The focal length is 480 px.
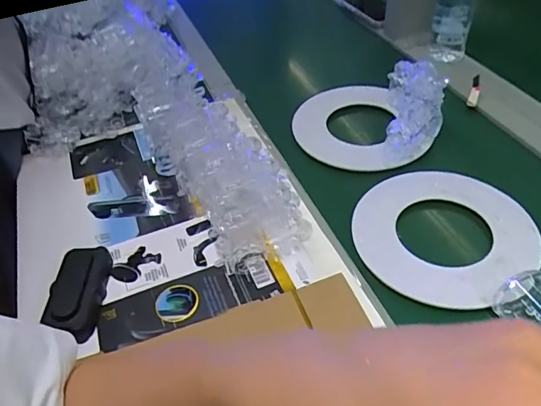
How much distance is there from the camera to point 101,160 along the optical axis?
0.655 m

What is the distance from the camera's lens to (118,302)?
492 mm

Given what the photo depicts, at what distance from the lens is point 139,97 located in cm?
62.2

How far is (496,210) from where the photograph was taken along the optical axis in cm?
53.5

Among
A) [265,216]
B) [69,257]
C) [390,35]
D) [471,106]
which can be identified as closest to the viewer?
[265,216]

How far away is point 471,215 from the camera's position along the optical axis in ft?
1.789

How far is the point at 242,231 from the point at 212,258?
0.064 m

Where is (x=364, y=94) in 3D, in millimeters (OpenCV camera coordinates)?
(140, -161, 711)

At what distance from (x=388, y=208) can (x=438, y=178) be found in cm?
9.1

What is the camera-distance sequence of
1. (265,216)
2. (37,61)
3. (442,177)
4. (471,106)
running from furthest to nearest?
1. (37,61)
2. (471,106)
3. (442,177)
4. (265,216)

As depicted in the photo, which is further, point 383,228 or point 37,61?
point 37,61

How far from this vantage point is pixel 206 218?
0.557 m

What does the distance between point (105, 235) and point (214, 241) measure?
13.8 cm

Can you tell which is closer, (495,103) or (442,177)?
(442,177)

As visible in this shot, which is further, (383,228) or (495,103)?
(495,103)

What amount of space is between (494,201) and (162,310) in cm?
38.5

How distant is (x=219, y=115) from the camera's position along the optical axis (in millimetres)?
580

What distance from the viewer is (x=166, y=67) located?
0.646 metres

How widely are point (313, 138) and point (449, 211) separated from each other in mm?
193

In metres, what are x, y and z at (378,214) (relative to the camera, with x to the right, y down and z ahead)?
(0.123, 0.013, 0.546)

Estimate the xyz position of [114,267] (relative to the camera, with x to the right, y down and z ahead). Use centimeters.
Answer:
(-16.9, 7.0, 51.9)

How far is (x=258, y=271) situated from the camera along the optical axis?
503mm

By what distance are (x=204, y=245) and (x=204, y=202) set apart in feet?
0.199
